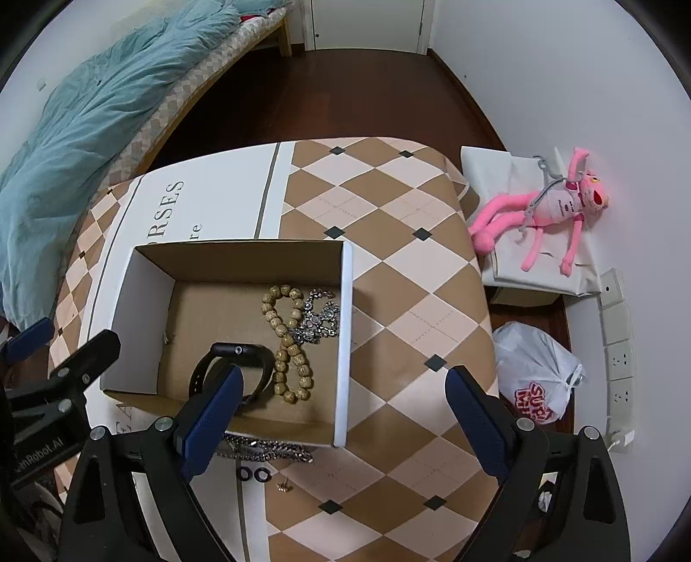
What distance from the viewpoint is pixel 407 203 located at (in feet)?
0.851

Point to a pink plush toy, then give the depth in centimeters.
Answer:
(544, 216), 51.3 centimeters

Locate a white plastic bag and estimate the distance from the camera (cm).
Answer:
(535, 376), 46.2 cm

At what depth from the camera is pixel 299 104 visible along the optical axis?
41.52 inches

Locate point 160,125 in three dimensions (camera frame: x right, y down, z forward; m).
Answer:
(-0.432, -0.397, 0.420)

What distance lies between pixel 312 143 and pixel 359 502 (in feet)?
1.254

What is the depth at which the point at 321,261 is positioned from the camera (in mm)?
187

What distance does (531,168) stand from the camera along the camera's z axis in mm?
579

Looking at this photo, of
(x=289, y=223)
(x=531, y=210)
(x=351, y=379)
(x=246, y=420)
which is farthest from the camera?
(x=531, y=210)

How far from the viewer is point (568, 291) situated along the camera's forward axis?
48.9 cm

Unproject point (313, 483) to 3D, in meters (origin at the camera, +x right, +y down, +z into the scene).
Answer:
(-0.023, 0.149, 0.171)

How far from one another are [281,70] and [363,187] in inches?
68.01

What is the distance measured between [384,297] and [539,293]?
55.4 cm

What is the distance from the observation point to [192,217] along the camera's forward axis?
0.859 ft

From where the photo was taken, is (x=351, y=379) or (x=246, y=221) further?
(x=246, y=221)

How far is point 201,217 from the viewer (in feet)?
0.856

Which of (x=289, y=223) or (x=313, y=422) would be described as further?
(x=289, y=223)

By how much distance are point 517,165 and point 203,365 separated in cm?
85.4

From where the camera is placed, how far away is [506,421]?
0.067 metres
